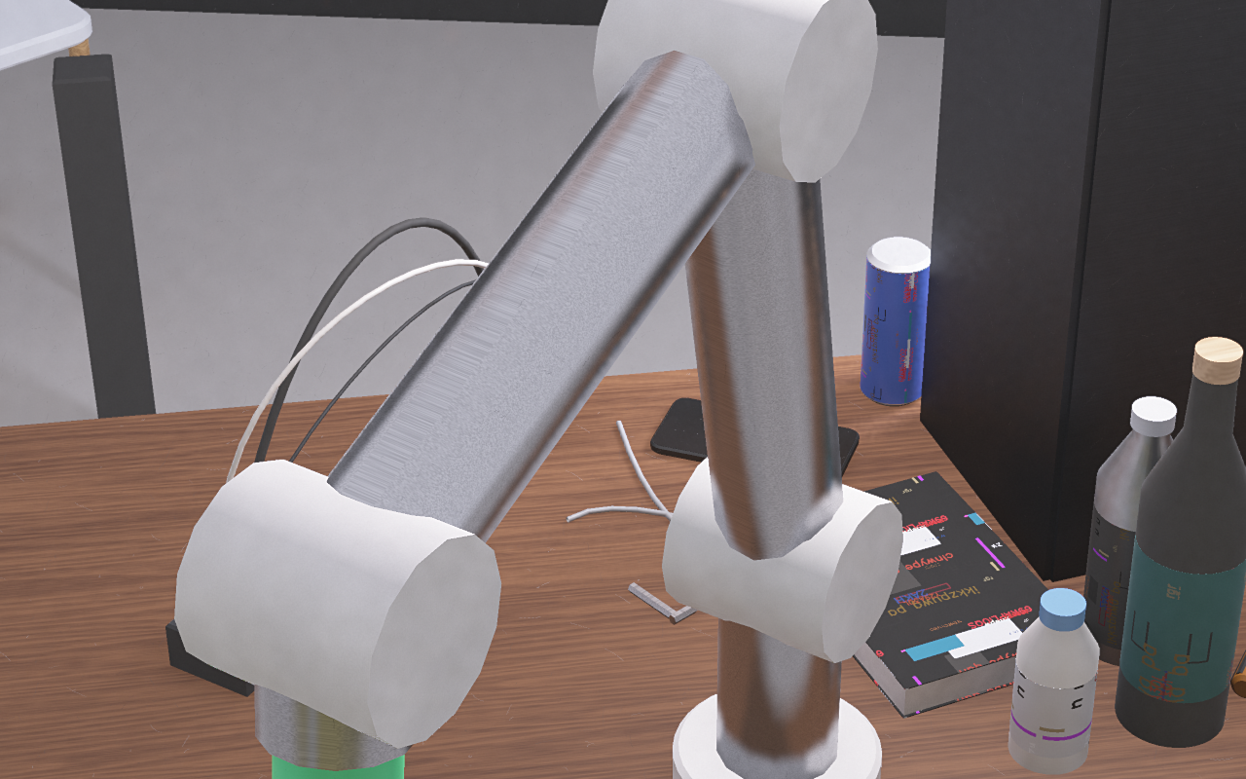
Q: The hex key at (x=661, y=606): less than 3.2 m from camera? Answer yes or no.
A: Yes.
Q: Could you estimate how far the can at (x=895, y=320) is from the camera? Report lengths in meters.
A: 2.16
Q: In the actual world, the can at (x=895, y=320) is how far from the bottle at (x=1054, y=686)? Report lengths in meters.
A: 0.45
